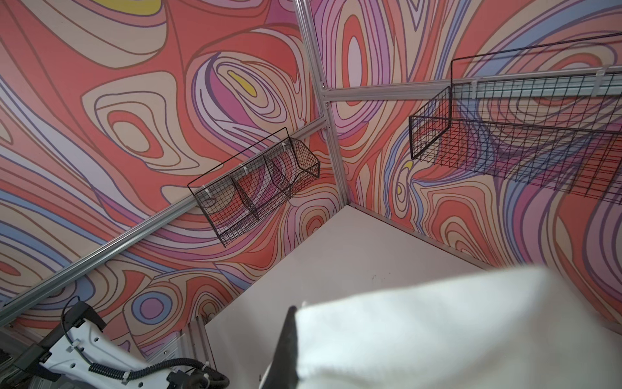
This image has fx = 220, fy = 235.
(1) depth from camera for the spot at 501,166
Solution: Around 49.3cm
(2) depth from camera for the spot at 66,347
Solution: Around 31.4cm
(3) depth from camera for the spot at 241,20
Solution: Around 60.9cm
